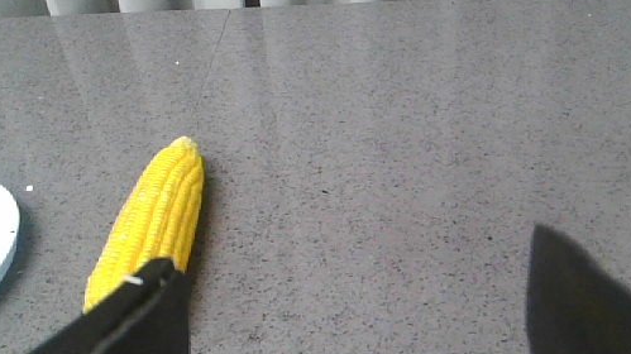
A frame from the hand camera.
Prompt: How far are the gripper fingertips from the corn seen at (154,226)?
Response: ~29 cm

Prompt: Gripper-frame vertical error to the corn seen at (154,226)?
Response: 12 cm down

